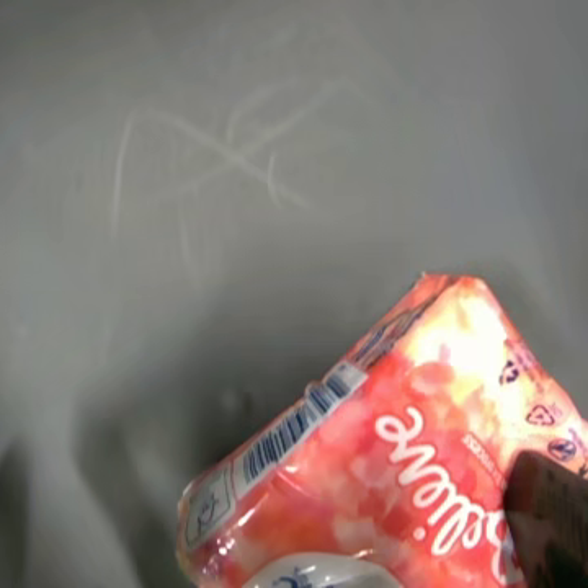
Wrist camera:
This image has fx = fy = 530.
> Work out how far left or right the pink packet at (x=405, y=441) is from the claw. In inches, please. Tell me briefly.
About 1 inch to the right.
